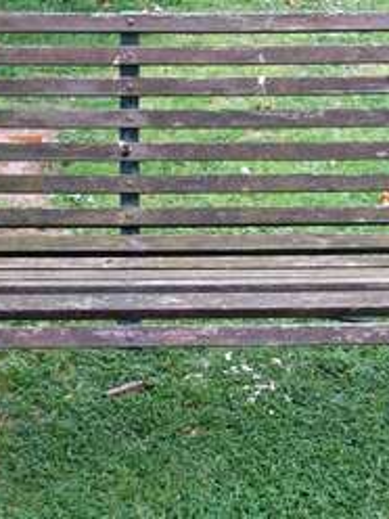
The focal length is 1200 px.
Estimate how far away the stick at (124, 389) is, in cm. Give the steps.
Endpoints: (104, 392), (149, 384)
Physical span ≈ 14.8 cm
Span in pixels = √((149 − 104)² + (392 − 384)²) = 46 px
Distance = focal length × physical span / span in pixels = 1200 × 14.8 / 46 = 386.1 cm
